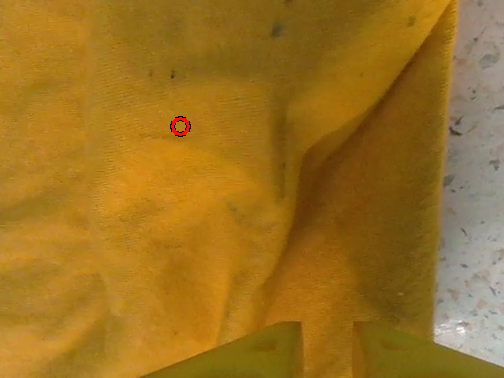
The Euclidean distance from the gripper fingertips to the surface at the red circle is 6 cm.
